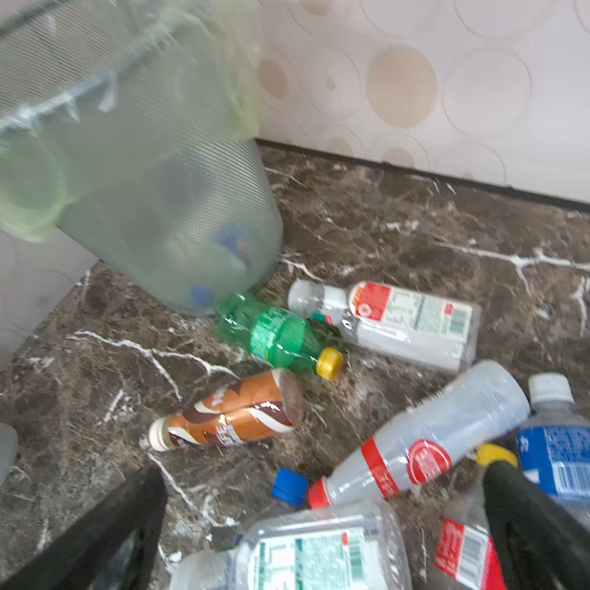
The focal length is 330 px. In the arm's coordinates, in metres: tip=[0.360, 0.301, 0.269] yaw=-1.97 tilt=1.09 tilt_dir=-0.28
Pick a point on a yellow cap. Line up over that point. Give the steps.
Yellow cap: at (487, 449)
Going straight down, the gripper lands at: (371, 513)
Offset right in the image ~ 0.092 m
Offset up in the image ~ 0.045 m
Image right, in the arm's axes = (cos(yaw), sin(yaw)) = (cos(-1.97), sin(-1.97)) = (-0.389, -0.921)
Image up, in the arm's axes = (-sin(yaw), cos(yaw)) = (0.921, -0.389)
Move = offset right * image right + offset up * image up = 0.092 * (-0.389, -0.921) + 0.045 * (0.921, -0.389) = (0.006, -0.102) m
Goal = tip + move = (0.360, 0.301) + (0.006, -0.102) = (0.366, 0.199) m
Length of the move = sqrt(0.006**2 + (-0.102)**2) = 0.102 m
Already lined up (within 0.02 m)? 0.102 >= 0.02, so no
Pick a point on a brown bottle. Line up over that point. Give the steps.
Brown bottle: at (251, 410)
Going straight down, the gripper lands at: (371, 513)
Offset right in the image ~ -0.111 m
Offset up in the image ~ 0.080 m
Image right, in the arm's axes = (cos(yaw), sin(yaw)) = (cos(-1.97), sin(-1.97)) = (-0.389, -0.921)
Image up, in the arm's axes = (-sin(yaw), cos(yaw)) = (0.921, -0.389)
Move = offset right * image right + offset up * image up = -0.111 * (-0.389, -0.921) + 0.080 * (0.921, -0.389) = (0.117, 0.071) m
Goal = tip + move = (0.360, 0.301) + (0.117, 0.071) = (0.477, 0.372) m
Length of the move = sqrt(0.117**2 + 0.071**2) = 0.137 m
Already lined up (within 0.02 m)? 0.137 >= 0.02, so no
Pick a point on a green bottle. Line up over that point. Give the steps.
Green bottle: at (264, 328)
Going straight down, the gripper lands at: (371, 513)
Offset right in the image ~ -0.106 m
Offset up in the image ~ 0.159 m
Image right, in the arm's axes = (cos(yaw), sin(yaw)) = (cos(-1.97), sin(-1.97)) = (-0.389, -0.921)
Image up, in the arm's axes = (-sin(yaw), cos(yaw)) = (0.921, -0.389)
Move = offset right * image right + offset up * image up = -0.106 * (-0.389, -0.921) + 0.159 * (0.921, -0.389) = (0.188, 0.036) m
Goal = tip + move = (0.360, 0.301) + (0.188, 0.036) = (0.548, 0.337) m
Length of the move = sqrt(0.188**2 + 0.036**2) = 0.191 m
Already lined up (within 0.02 m)? 0.191 >= 0.02, so no
